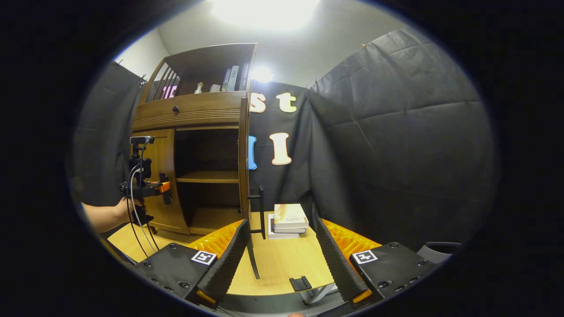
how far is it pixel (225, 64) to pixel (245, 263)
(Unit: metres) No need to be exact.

1.22 metres

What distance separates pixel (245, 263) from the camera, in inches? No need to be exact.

17 inches

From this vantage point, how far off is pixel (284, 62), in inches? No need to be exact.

52 inches

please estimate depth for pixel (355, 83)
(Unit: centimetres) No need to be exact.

66 centimetres

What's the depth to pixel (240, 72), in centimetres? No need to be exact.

59 centimetres

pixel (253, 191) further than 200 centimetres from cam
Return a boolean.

False

